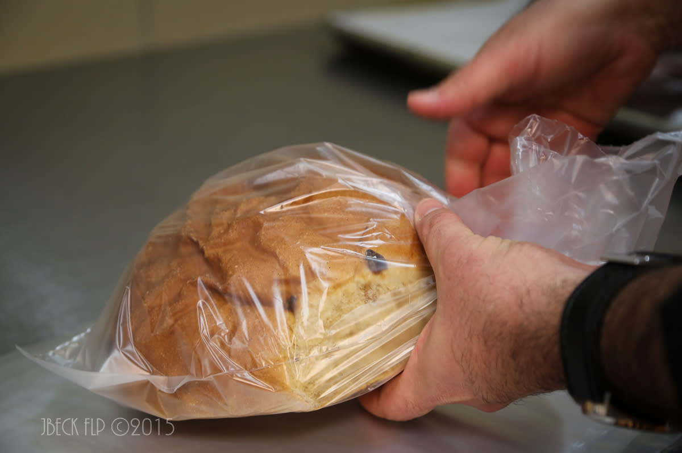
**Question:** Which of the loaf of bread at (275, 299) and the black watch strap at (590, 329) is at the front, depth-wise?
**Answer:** The black watch strap

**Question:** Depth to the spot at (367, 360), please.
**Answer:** 45.2 cm

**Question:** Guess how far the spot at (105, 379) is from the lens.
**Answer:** 43.9 cm

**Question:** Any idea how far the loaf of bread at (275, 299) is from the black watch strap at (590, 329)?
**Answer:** 17.0 cm

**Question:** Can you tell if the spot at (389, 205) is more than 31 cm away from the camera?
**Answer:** Yes

